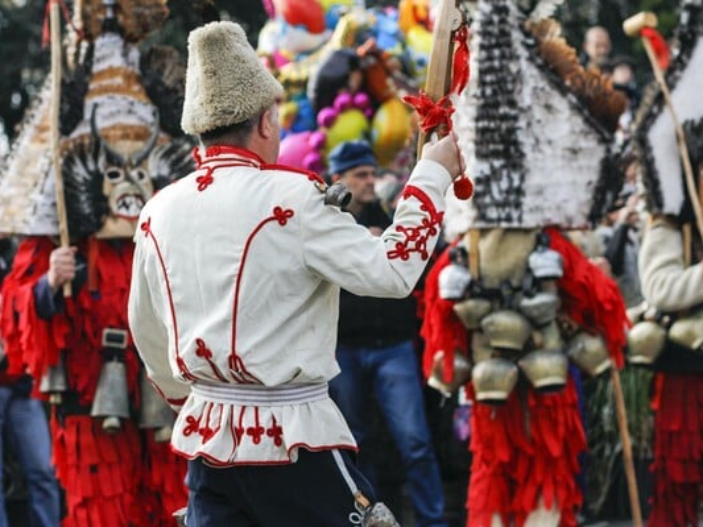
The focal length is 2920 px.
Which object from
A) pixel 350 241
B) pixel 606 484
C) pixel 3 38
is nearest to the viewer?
pixel 350 241

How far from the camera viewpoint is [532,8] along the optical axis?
42.7 ft

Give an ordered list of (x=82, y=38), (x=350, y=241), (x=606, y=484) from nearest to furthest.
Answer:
(x=350, y=241)
(x=82, y=38)
(x=606, y=484)

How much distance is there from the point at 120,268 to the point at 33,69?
19072mm

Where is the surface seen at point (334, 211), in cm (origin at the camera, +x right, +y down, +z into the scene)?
(-4, -13, 749)

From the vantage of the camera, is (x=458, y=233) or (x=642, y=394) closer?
(x=458, y=233)

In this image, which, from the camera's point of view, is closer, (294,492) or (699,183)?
(294,492)

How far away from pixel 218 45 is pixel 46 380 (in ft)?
14.3

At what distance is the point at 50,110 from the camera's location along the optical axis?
12.2m

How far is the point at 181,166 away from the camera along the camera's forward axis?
1236cm

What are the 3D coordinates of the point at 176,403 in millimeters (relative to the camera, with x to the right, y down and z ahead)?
(-512, 410, 8526)

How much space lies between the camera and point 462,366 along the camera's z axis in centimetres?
1276

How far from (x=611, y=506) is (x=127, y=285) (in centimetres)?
491

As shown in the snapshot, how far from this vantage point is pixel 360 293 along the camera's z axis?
24.4ft

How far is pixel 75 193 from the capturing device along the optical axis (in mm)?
12066

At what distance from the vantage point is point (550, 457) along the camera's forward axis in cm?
1256

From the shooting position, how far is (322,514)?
7.51 m

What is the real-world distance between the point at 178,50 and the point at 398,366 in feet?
6.91

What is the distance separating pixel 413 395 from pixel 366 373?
0.28 metres

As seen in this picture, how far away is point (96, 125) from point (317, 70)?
529cm

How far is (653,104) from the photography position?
43.3ft

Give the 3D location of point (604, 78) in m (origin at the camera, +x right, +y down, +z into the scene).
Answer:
(1.12, -0.82, 12.88)
